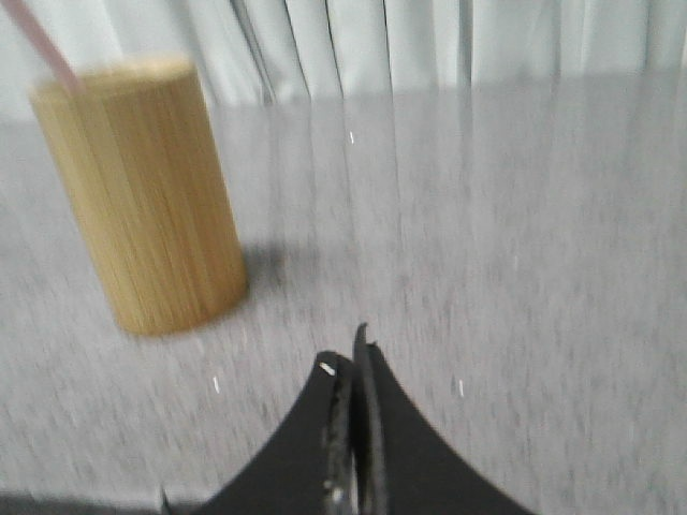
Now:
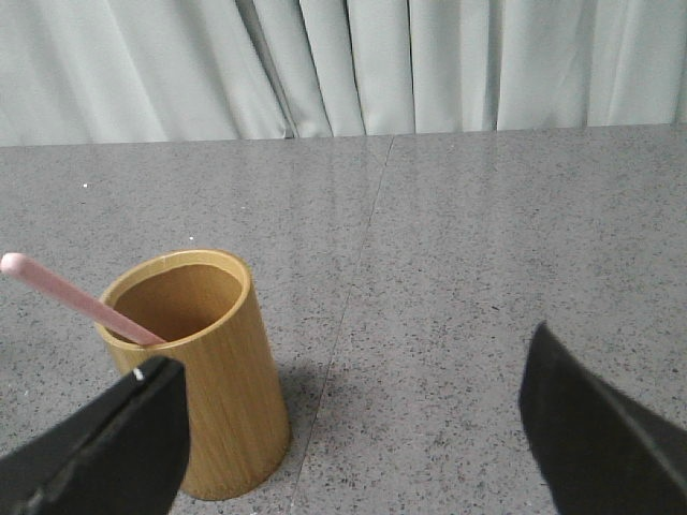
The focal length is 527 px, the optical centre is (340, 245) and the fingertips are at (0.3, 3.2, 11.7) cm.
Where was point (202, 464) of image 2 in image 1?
[143, 274]
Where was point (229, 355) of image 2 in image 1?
[168, 127]
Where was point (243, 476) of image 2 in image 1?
[191, 304]
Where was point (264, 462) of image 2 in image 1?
[215, 294]
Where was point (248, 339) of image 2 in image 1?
[192, 123]
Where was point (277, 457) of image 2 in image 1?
[231, 297]
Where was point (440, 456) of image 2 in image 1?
[405, 288]
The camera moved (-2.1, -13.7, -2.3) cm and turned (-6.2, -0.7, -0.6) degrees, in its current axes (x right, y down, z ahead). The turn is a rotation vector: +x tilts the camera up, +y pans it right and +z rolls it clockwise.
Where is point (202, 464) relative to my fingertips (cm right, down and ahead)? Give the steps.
Match in image 1: (143, 274)
Lens distortion: small
With the camera's turn undone = (143, 274) rotated by (6.2, 0.7, 0.6) degrees = (150, 215)
Shift in y = 215 − 464 = -249 px
Pixels from centre = 215 − 245 = -30 px
Depth = (focal length × move down − pixels from centre × move ahead) ÷ shift = (527 × (-13.7) − (-30) × (-2.3)) ÷ (-249) = (-7219.9 − 69) ÷ (-249) = -7288.9 ÷ (-249) = 29.3 cm
Right of the camera ≈ -7.6 cm
Down from the camera ≈ 12.0 cm
From the fingertips = (right, down, depth) − fingertips = (-7.6, 12.0, 29.3) − (0.3, 3.2, 11.7) = (-7.9, 8.8, 17.6) cm
Between the fingers? no
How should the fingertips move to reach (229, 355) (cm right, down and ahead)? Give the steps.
Match in image 1: (168, 127)
Lens distortion: small
With the camera's turn undone = (168, 127) rotated by (6.2, 0.7, 0.6) degrees = (171, 64)
Shift in y = 64 − 355 = -291 px
Pixels from centre = 64 − 245 = -181 px
Depth = (focal length × move down − pixels from centre × move ahead) ÷ shift = (527 × (-13.7) − (-181) × (-2.3)) ÷ (-291) = (-7219.9 − 416.3) ÷ (-291) = -7636.2 ÷ (-291) = 26.2 cm
Right of the camera = (x − centre x) × depth ÷ focal length = (229 − 340) × 26.2 ÷ 527 = -5.5 cm
Down from the camera = (y − centre y) × depth ÷ focal length = (355 − 245) × 26.2 ÷ 527 = 5.5 cm
From the fingertips = (right, down, depth) − fingertips = (-5.5, 5.5, 26.2) − (0.3, 3.2, 11.7) = (-5.8, 2.3, 14.5) cm
Between the fingers? no
